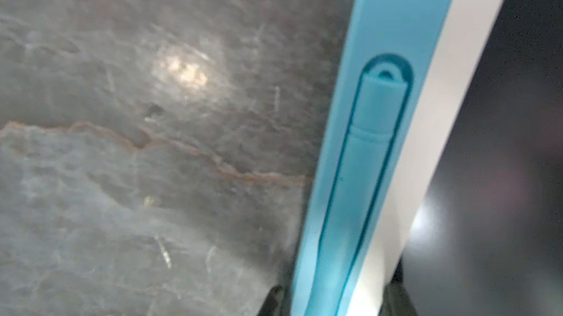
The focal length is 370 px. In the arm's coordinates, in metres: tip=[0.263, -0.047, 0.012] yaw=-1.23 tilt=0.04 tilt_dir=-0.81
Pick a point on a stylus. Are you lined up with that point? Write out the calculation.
Stylus: at (369, 137)
Where the gripper would land: (335, 304)
Offset right in the image ≈ 0.008 m
Offset up in the image ≈ 0.048 m
Image right, in the arm's axes = (cos(yaw), sin(yaw)) = (cos(-1.23), sin(-1.23)) = (0.334, -0.942)
Image up, in the arm's axes = (-sin(yaw), cos(yaw)) = (0.942, 0.334)
Move = offset right * image right + offset up * image up = 0.008 * (0.334, -0.942) + 0.048 * (0.942, 0.334) = (0.048, 0.008) m
Target = tip + move = (0.263, -0.047) + (0.048, 0.008) = (0.311, -0.039) m
Length of the move = sqrt(0.048^2 + 0.008^2) = 0.049 m
Lined up (within 0.02 m)? 0.049 >= 0.02, so no
